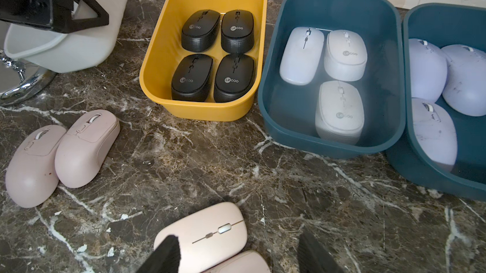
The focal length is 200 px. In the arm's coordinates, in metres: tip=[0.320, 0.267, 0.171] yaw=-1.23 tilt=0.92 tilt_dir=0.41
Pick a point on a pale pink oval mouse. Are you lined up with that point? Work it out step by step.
Pale pink oval mouse: pixel (32, 179)
Spot straight below the gripper: (250, 238)
Gap right in the picture ≈ -0.282 m
Gap up in the picture ≈ 0.062 m
Picture right, in the arm's axes = (cos(yaw), sin(yaw)) = (cos(-1.23), sin(-1.23)) = (0.334, -0.942)
Picture up, in the arm's axes = (-sin(yaw), cos(yaw)) = (0.942, 0.334)
Move = gap right * picture right + gap up * picture up = -0.282 * (0.334, -0.942) + 0.062 * (0.942, 0.334) = (-0.036, 0.286) m
Goal = tip + move = (0.320, 0.267) + (-0.036, 0.286) = (0.284, 0.553) m
Length of the move = sqrt((-0.036)^2 + 0.286^2) = 0.288 m
Lined up (within 0.02 m)? 0.288 >= 0.02, so no
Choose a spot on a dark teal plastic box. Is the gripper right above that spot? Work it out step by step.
Dark teal plastic box: pixel (331, 9)
Spot straight below the gripper: (250, 238)
Gap right in the picture ≈ 0.137 m
Gap up in the picture ≈ 0.312 m
Picture right, in the arm's axes = (cos(yaw), sin(yaw)) = (cos(-1.23), sin(-1.23)) = (0.334, -0.942)
Picture up, in the arm's axes = (-sin(yaw), cos(yaw)) = (0.942, 0.334)
Move = gap right * picture right + gap up * picture up = 0.137 * (0.334, -0.942) + 0.312 * (0.942, 0.334) = (0.340, -0.025) m
Goal = tip + move = (0.320, 0.267) + (0.340, -0.025) = (0.660, 0.242) m
Length of the move = sqrt(0.340^2 + (-0.025)^2) = 0.341 m
Lined up (within 0.02 m)? 0.341 >= 0.02, so no
